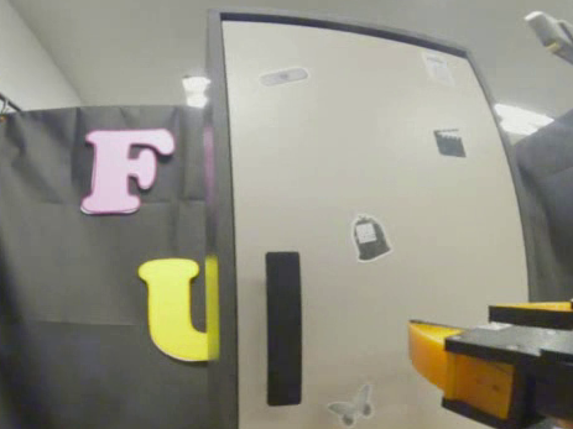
The camera is separated from the cabinet at [373, 325] by 45.3 centimetres.
Point [93, 40] is at a depth of 229.1 centimetres.
Of point [93, 132] and point [317, 20], the one sitting further away is point [93, 132].
As for point [239, 260] and point [376, 57], the farther away is point [376, 57].
